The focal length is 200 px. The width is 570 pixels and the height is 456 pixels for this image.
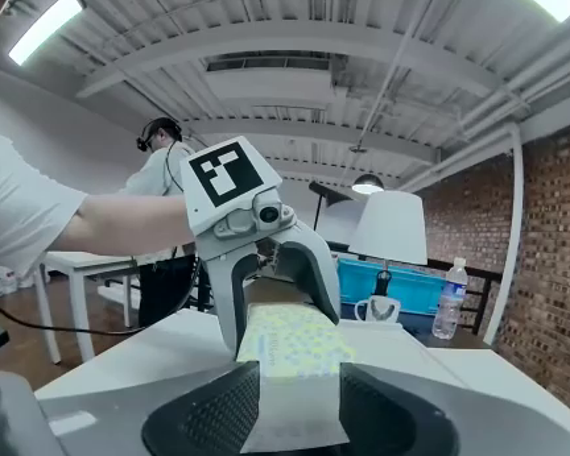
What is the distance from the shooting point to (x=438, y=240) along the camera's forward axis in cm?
273.9

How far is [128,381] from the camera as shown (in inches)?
6.81

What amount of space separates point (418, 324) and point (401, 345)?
408 millimetres

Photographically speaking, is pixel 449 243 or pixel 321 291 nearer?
pixel 321 291

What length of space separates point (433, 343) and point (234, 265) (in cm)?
52.4

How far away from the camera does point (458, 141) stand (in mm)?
2576

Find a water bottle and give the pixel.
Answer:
(449, 301)

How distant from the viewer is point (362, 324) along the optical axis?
0.858 feet

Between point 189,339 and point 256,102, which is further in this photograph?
point 256,102

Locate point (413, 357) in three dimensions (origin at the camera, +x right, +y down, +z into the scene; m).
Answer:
(0.156, 0.150, 0.179)

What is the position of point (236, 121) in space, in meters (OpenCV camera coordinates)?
(-0.910, -2.043, 3.693)

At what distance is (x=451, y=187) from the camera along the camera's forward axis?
264.5 centimetres

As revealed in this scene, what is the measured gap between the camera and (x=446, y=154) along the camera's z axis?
9.317ft

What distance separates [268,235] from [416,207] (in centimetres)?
42.1

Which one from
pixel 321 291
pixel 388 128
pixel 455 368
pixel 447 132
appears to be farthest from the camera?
pixel 388 128

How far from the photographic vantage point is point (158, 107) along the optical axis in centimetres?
331.9

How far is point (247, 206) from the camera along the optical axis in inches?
7.37

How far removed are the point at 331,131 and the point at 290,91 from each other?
51.28 inches
